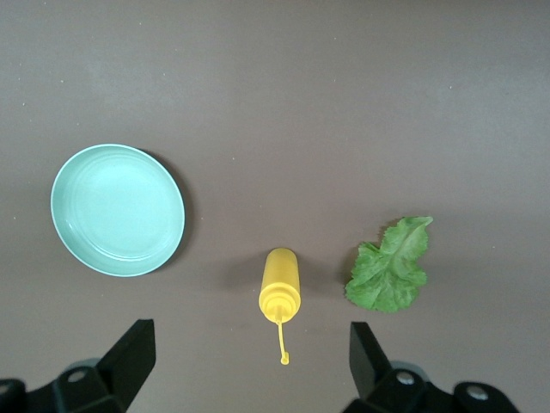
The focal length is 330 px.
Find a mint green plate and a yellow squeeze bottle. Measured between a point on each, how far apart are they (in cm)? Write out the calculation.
Mint green plate: pixel (118, 209), depth: about 50.0 cm
Yellow squeeze bottle: pixel (280, 284), depth: about 34.6 cm
Difference in the image plane: about 25.5 cm
Depth difference = 50.0 - 34.6 = 15.4 cm
Total distance = sqrt(difference in the image plane^2 + depth difference^2) = sqrt(25.5^2 + 15.4^2) = 29.8 cm
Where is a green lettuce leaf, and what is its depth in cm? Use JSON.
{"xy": [391, 265], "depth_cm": 49.3}
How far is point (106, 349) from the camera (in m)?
0.559
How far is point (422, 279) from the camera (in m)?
0.479
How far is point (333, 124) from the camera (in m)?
0.467
